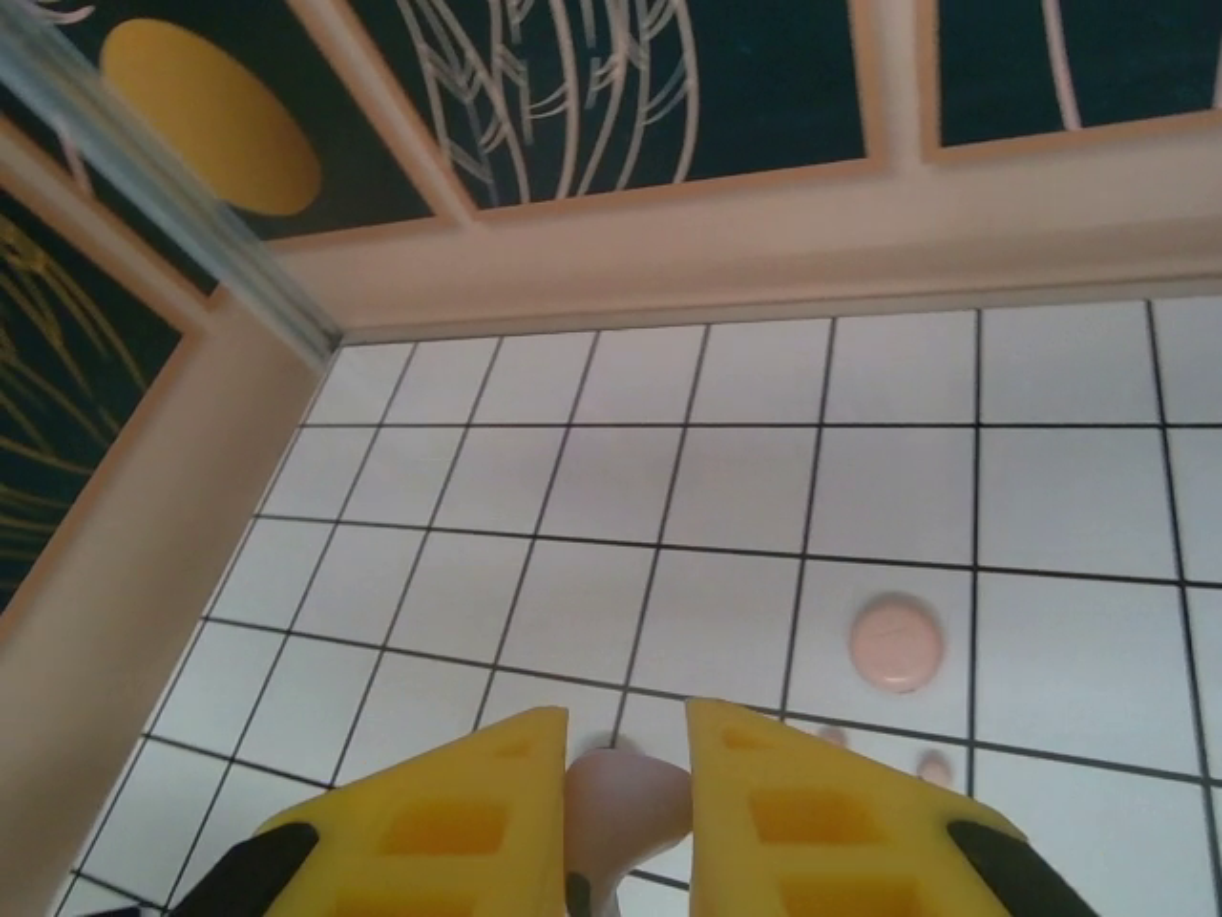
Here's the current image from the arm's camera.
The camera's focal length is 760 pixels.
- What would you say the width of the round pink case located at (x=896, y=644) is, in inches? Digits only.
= 2.1
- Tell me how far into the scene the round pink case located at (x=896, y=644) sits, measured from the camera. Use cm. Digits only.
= 42.8
